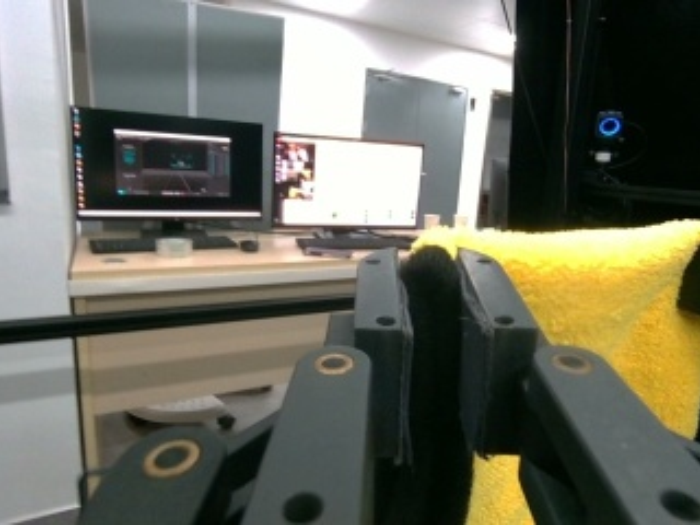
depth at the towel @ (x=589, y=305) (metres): 0.128
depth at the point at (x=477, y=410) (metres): 0.076
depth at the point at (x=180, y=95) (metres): 1.848
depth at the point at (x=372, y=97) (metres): 4.954
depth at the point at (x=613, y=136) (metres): 1.424
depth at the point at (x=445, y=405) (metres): 0.091
